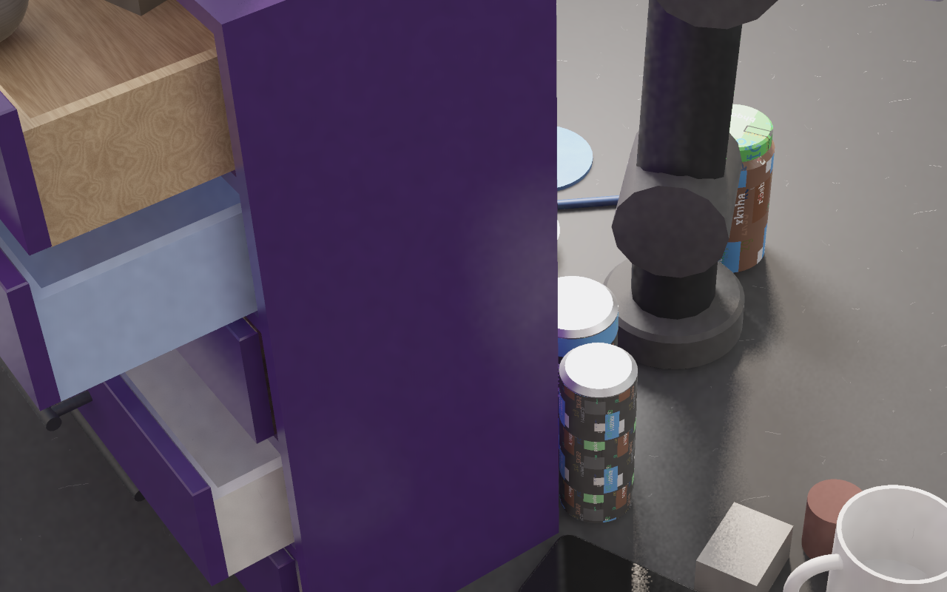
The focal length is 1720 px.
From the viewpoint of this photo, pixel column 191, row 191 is forty-one inches away.
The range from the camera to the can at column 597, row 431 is forty-six inches.
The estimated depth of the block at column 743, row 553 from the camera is forty-six inches.
